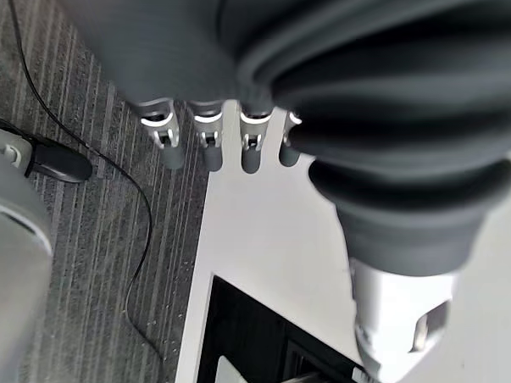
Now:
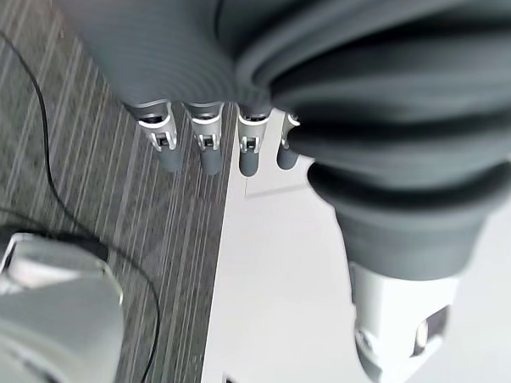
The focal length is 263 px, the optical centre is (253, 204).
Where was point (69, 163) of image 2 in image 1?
[48, 57]
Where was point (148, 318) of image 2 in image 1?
[141, 223]
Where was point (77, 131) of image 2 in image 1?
[54, 22]
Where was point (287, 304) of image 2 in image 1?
[272, 210]
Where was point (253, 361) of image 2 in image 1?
[240, 263]
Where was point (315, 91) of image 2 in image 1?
on the gripper
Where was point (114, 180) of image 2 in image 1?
[98, 81]
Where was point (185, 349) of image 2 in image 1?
[178, 255]
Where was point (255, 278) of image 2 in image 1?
[245, 192]
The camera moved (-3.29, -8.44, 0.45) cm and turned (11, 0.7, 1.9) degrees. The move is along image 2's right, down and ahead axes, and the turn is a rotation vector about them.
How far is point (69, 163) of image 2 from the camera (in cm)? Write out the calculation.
Match in image 1: (48, 57)
Lens distortion: small
Without the rotation = (48, 57) rotated by (-11, -0.7, -1.9) degrees = (56, 123)
Shift in y = 123 - 163 = -40 px
Pixels from centre = 123 - 204 = -81 px
Depth = (focal length * move down - pixels from centre * move ahead) / shift = (263 * (-8.44) - (-81) * 0.45) / (-40) = (-2219.72 - (-36.45)) / (-40) = -2183.27 / (-40) = 54.6 cm
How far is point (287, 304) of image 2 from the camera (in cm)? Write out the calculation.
Match in image 1: (272, 210)
Lens distortion: small
Without the rotation = (272, 210) rotated by (-11, -0.7, -1.9) degrees = (270, 261)
Shift in y = 261 - 304 = -43 px
Pixels from centre = 261 - 204 = 57 px
Depth = (focal length * move down - pixels from centre * move ahead) / shift = (263 * (-8.44) - 57 * 0.45) / (-43) = (-2219.72 - 25.65) / (-43) = -2245.37 / (-43) = 52.2 cm
